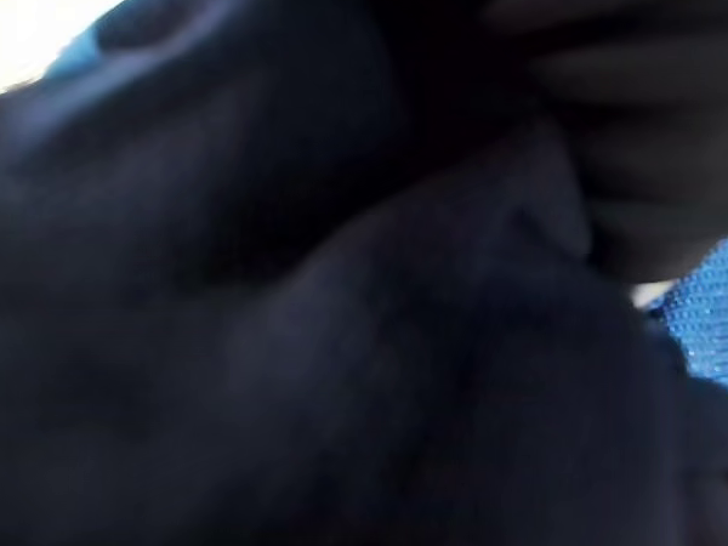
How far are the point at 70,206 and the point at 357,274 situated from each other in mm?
52

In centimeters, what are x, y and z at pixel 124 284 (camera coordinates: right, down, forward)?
(-4.0, 0.2, 6.6)

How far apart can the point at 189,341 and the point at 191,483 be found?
0.026 meters

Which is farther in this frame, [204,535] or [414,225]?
[414,225]

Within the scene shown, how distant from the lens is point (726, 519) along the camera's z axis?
0.063 metres

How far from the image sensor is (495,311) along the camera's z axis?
6.3 centimetres

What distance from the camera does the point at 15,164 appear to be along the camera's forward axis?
0.071m

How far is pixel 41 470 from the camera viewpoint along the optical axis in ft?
0.204

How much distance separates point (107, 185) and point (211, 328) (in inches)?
1.42

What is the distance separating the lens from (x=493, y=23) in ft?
0.218

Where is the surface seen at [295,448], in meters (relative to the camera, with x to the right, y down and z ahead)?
(-0.012, 0.030, 0.063)

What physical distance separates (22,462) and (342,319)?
5.9cm

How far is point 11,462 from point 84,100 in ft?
0.245

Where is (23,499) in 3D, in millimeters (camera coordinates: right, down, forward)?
(-56, 38, 62)

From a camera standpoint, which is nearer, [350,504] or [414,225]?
[350,504]

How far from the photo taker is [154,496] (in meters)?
0.064

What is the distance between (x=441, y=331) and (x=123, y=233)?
0.191 ft

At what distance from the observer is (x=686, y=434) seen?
60 millimetres

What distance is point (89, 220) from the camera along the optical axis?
69mm

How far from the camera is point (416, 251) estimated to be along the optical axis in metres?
0.067
